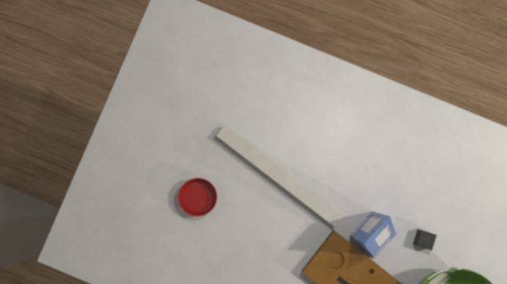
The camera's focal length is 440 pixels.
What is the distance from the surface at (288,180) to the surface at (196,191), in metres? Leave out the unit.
0.176
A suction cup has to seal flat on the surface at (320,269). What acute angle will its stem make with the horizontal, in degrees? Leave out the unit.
90
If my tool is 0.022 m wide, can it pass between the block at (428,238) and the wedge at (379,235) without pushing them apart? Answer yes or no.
yes
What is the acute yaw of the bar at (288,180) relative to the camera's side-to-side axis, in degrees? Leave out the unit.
38
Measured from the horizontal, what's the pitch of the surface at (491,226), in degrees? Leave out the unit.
0
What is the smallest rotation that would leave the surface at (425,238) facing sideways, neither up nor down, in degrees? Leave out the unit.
90
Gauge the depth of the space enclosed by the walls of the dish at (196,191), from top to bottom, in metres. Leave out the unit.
0.023
